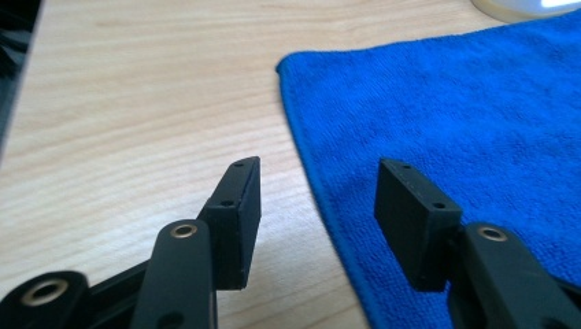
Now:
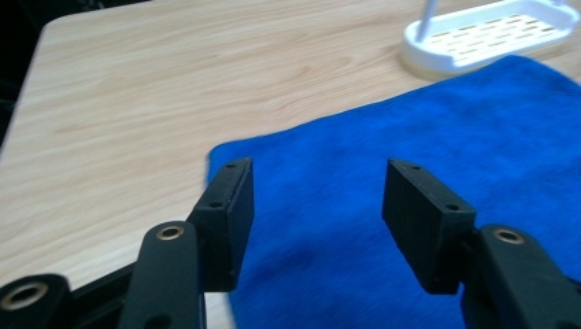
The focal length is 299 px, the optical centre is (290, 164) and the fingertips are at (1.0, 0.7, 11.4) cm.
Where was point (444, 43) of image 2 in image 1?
out of view
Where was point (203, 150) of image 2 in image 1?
[270, 60]
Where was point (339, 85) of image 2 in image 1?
[410, 16]
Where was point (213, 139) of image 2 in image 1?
[278, 51]
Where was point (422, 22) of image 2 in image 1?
out of view
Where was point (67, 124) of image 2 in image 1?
[108, 19]
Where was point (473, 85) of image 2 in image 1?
[557, 29]
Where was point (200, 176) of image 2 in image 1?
[271, 84]
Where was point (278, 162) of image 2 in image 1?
[354, 80]
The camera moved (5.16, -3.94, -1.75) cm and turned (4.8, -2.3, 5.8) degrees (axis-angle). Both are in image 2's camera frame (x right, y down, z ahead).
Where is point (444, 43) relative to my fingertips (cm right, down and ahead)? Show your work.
Match in image 1: out of view, so can't triangulate
Estimated depth ≈ 27.7 cm
Right of the camera ≈ 14.4 cm
Down from the camera ≈ -11.4 cm
Offset = (right, down, depth) − fingertips = (14.4, -11.4, 27.7) − (1.0, 0.7, 11.4) = (13.4, -12.1, 16.3) cm
Would the fingertips close on that exact spot? no
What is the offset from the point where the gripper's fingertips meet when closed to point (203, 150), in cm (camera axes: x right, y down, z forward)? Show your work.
Match in image 1: (270, 60)
Lens distortion: small
With the camera's turn undone = (270, 60) rotated by (-4.8, 2.3, -5.8) degrees = (273, 89)
Parallax in x = 273 − 203 = 70 px
Pixels from centre = 273 − 290 = -17 px
Depth = (focal length × move right − pixels from centre × move ahead) / parallax = (299 × 5.16 − (-17) × (-1.75)) / 70 = (1542.84 − 29.75) / 70 = 1513.09 / 70 = 21.6 cm
Right of the camera = (x − centre x) × depth / focal length = (203 − 290) × 21.6 / 299 = -6.3 cm
Down from the camera = (y − centre y) × depth / focal length = (150 − 164) × 21.6 / 299 = -1.0 cm
Offset = (right, down, depth) − fingertips = (-6.3, -1.0, 21.6) − (1.0, 0.7, 11.4) = (-7.3, -1.7, 10.2) cm
Would the fingertips close on that exact spot? no
